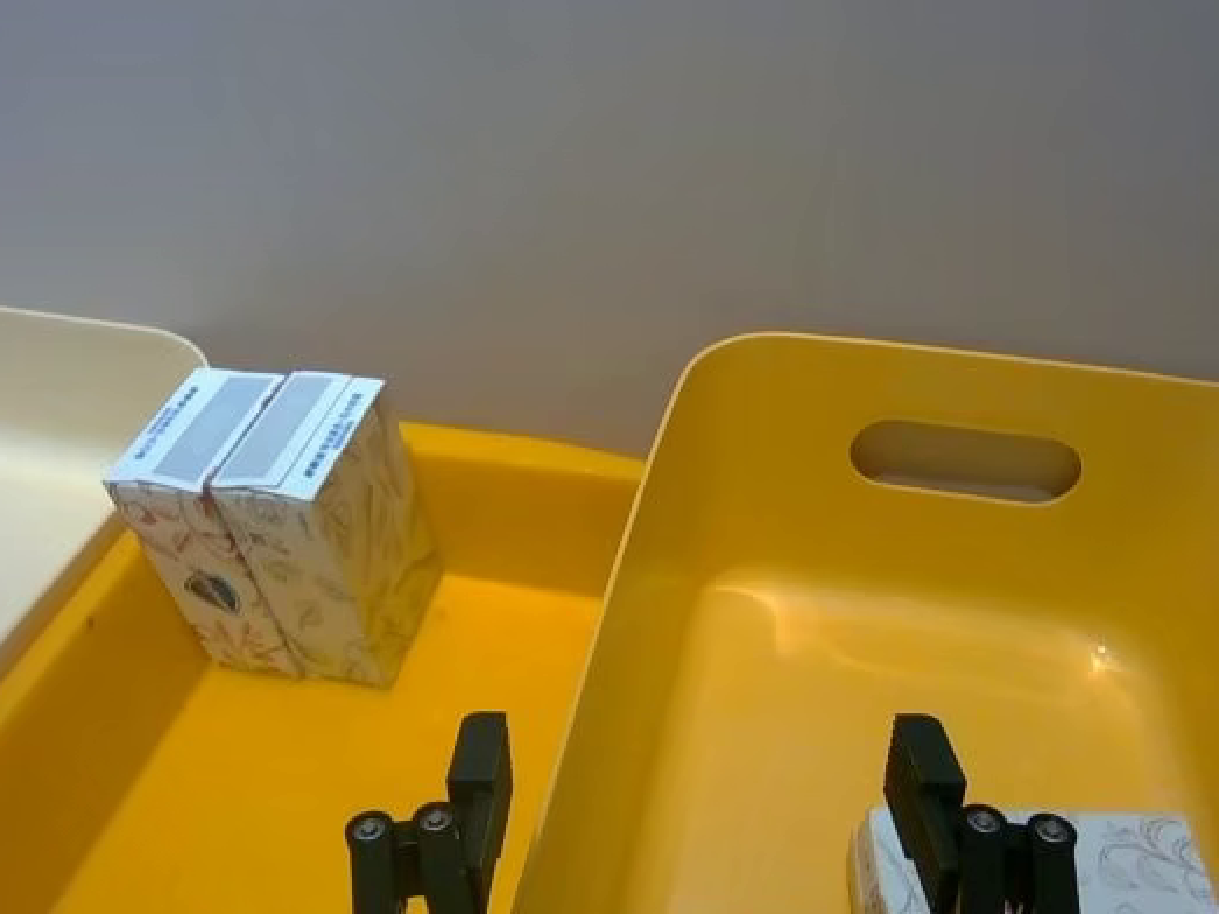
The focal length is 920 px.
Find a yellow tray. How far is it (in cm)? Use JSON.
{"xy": [124, 896], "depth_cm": 29.2}
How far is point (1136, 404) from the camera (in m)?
0.302
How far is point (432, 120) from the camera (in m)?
0.287
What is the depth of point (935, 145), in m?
0.261
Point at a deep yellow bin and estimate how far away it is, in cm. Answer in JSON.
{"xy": [1157, 635], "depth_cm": 34.4}
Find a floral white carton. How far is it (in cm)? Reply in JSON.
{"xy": [318, 495], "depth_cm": 27.4}
